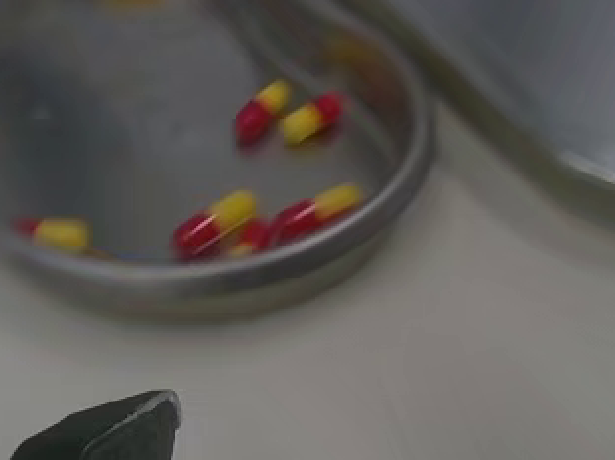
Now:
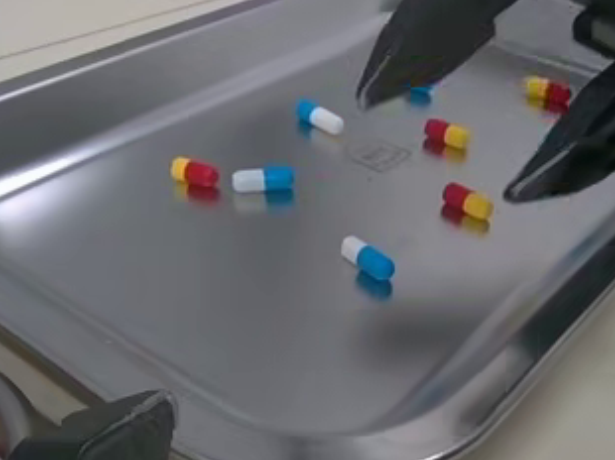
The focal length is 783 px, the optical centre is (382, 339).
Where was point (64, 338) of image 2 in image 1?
[451, 31]
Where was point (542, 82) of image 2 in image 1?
out of view
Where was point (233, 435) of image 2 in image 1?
[583, 135]
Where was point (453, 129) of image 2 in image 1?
out of view
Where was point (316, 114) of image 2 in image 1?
out of view
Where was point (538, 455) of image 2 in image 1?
out of view
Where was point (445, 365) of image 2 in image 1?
out of view
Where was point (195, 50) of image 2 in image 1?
out of view
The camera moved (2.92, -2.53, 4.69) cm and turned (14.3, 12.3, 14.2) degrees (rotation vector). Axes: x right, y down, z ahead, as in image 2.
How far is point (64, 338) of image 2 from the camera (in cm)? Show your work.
Match in image 1: (451, 31)
Lens distortion: small
Corrected for the turn = (451, 31) rotated by (-14.3, -12.3, -14.2) degrees = (233, 250)
Disparity in x = 233 - 64 = 169 px
Pixels from centre = 233 - 382 = -149 px
Depth = (focal length * move right - pixels from centre * move ahead) / disparity = (783 * 2.92 - (-149) * 4.69) / 169 = (2286.36 - (-698.81)) / 169 = 2985.17 / 169 = 17.7 cm
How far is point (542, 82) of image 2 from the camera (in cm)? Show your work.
Match in image 1: out of view, so can't triangulate
Depth by eye ≈ 33.8 cm
